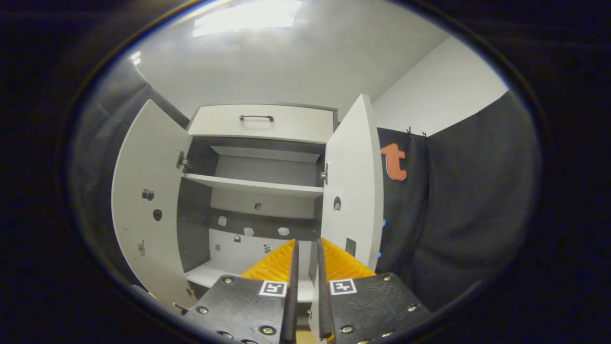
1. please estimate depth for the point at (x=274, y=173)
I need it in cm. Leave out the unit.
71.7
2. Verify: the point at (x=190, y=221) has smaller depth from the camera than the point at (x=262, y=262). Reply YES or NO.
NO
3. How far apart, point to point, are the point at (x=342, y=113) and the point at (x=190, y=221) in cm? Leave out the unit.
270.6
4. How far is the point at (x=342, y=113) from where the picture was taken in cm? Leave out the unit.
246.8
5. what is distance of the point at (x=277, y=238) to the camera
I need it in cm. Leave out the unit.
64.1
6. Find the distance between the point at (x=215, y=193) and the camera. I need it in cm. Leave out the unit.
65.6
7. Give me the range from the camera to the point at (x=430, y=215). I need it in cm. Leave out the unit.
78.5
